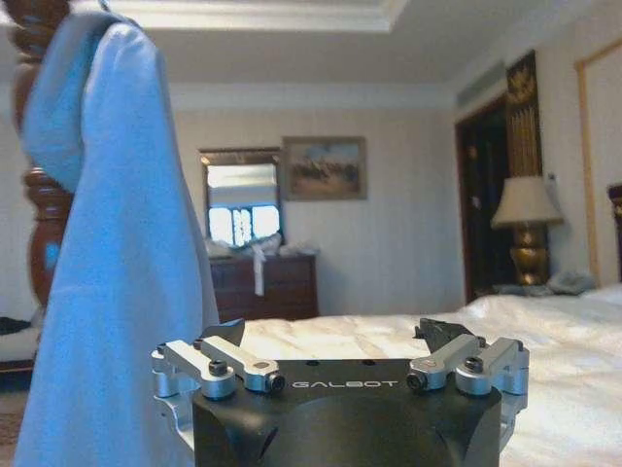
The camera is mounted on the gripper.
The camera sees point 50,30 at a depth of 0.57 metres.
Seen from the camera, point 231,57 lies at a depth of 3.07 metres.
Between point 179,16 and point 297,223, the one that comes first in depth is point 179,16.
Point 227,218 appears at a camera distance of 3.55 metres.
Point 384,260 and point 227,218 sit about 1.57 metres from each other.
